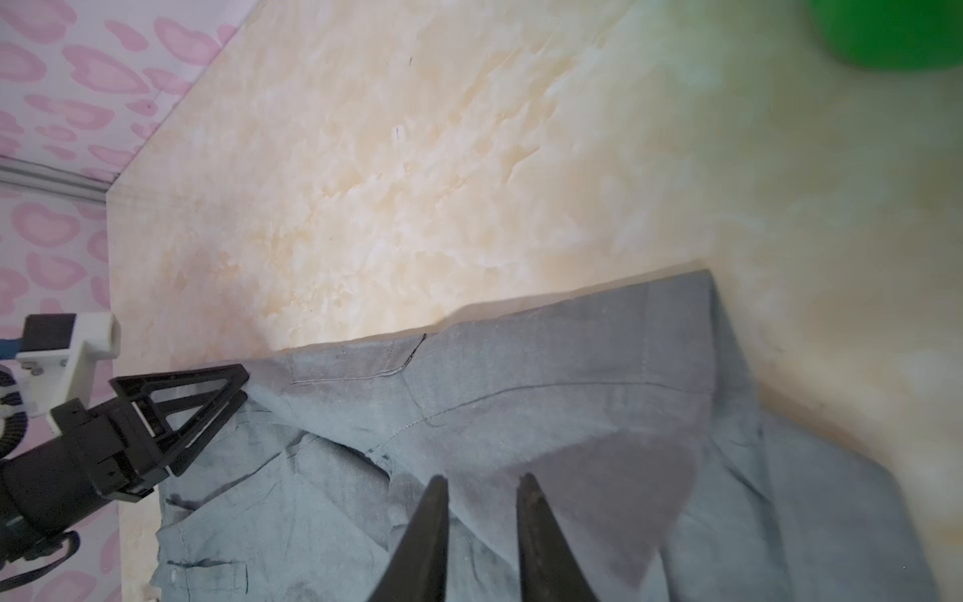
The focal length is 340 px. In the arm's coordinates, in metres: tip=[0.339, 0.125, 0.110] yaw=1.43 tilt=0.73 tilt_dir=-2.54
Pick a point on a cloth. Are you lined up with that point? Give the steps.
Cloth: pixel (597, 392)
Where the gripper would land if lowered straight down: (565, 416)
Gap right in the picture ≈ 0.015 m
Gap up in the picture ≈ 0.012 m
Picture right, in the arm's axes = (cos(yaw), sin(yaw)) = (cos(1.43), sin(1.43)) = (0.140, 0.990)
Picture up, in the arm's axes = (-sin(yaw), cos(yaw)) = (-0.990, 0.140)
Move = gap right × picture right + gap up × picture up = 0.015 × (0.140, 0.990) + 0.012 × (-0.990, 0.140) = (-0.010, 0.017) m
Target = tip + move = (0.339, 0.125) + (-0.010, 0.017) = (0.329, 0.142) m
Distance to move = √((-0.010)² + 0.017²) = 0.01972 m
Lined up (within 0.02 m)? 0.01972 < 0.02, so yes
